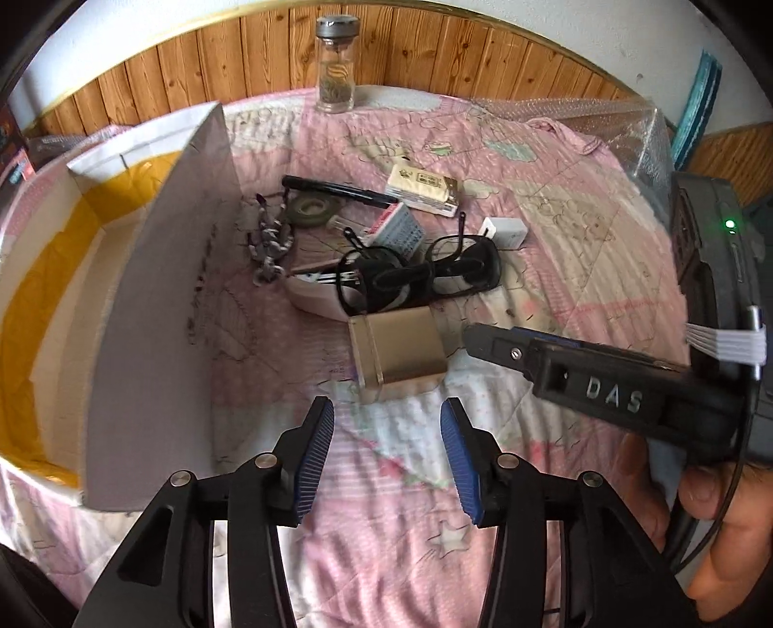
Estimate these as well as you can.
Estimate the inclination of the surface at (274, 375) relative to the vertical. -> 90°
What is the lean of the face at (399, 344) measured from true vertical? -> 86°
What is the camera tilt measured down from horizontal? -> 59°
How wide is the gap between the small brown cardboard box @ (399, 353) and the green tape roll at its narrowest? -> 14 centimeters
